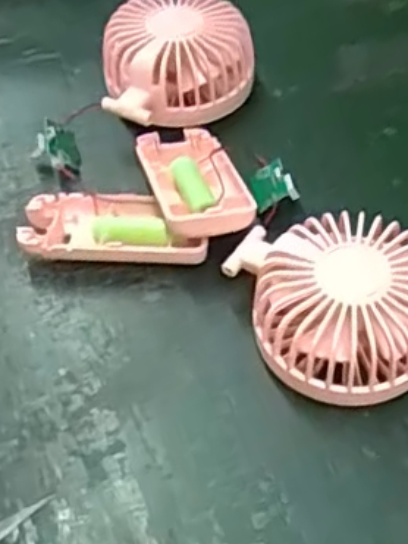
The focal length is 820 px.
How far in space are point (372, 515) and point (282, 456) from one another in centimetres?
4.6

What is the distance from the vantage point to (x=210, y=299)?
413 mm

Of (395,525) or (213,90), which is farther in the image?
(213,90)

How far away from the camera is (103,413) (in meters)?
0.379

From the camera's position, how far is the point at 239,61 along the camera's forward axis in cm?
48.4

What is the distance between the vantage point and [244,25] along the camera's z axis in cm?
48.3

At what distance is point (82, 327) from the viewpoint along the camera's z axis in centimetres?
40.7

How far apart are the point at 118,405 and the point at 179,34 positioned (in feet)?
0.716

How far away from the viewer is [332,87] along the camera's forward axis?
1.677 feet

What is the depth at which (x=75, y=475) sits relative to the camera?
36.0 centimetres

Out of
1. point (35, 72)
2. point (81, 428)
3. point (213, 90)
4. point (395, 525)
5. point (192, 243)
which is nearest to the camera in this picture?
point (395, 525)

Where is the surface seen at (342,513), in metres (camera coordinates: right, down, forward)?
(0.058, 0.102, 0.342)

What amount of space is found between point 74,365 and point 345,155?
195 millimetres

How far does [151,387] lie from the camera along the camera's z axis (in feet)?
1.272

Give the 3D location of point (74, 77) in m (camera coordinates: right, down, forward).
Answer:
(-0.080, -0.121, 0.523)

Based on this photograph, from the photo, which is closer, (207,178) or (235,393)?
(235,393)

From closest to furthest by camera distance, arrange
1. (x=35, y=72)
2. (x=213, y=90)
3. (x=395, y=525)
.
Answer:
1. (x=395, y=525)
2. (x=213, y=90)
3. (x=35, y=72)

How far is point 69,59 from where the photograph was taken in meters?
0.530

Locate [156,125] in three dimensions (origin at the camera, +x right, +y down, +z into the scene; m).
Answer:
(-0.026, -0.082, 0.468)

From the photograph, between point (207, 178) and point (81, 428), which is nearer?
point (81, 428)

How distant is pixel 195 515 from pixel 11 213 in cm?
19.9

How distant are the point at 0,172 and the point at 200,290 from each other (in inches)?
5.51

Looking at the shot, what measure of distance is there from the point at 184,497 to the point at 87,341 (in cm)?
9.2
